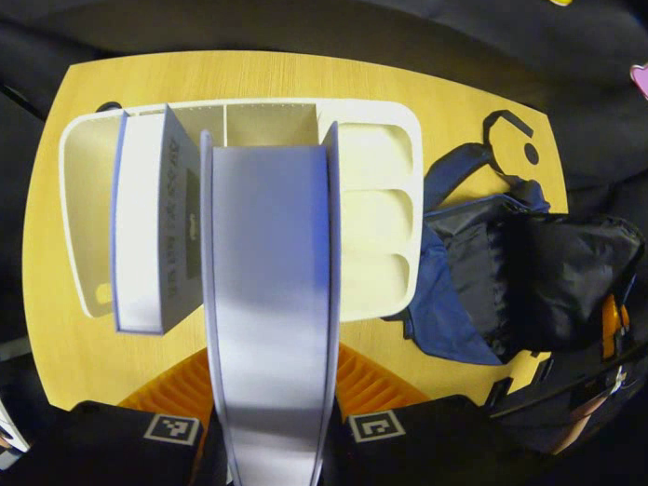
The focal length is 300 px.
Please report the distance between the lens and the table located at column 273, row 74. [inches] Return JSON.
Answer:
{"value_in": 15.0}
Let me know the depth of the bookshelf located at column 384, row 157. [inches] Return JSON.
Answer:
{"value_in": 9.8}
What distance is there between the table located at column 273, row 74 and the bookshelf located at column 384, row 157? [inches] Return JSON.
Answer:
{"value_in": 10.9}
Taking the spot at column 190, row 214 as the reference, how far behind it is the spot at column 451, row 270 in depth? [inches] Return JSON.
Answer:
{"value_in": 8.5}
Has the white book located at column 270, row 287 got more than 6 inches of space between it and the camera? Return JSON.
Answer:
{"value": false}
